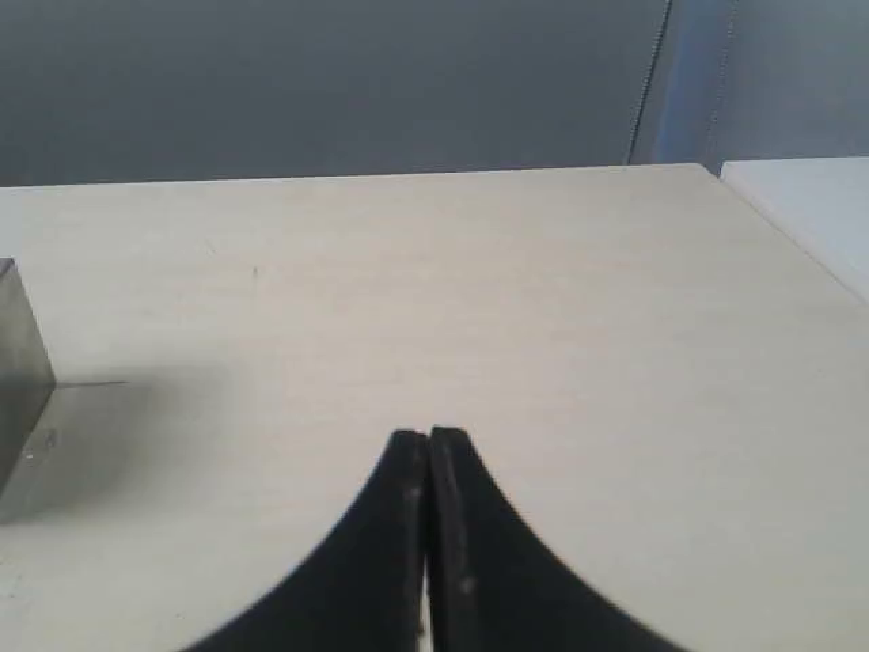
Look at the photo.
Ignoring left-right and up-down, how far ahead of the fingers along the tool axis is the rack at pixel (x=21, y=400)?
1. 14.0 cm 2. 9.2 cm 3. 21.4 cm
3.
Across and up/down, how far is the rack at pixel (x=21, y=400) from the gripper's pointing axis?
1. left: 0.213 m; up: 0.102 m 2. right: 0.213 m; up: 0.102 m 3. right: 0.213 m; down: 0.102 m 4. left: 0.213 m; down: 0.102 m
4.
